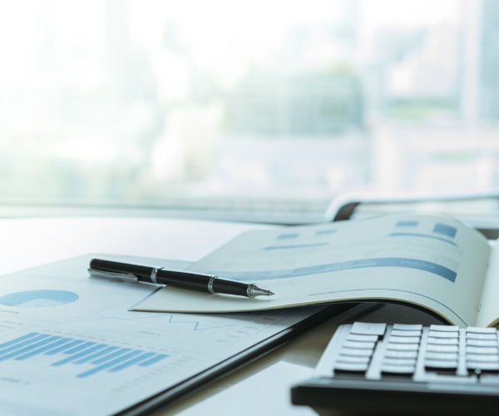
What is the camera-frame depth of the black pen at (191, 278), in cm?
49.3
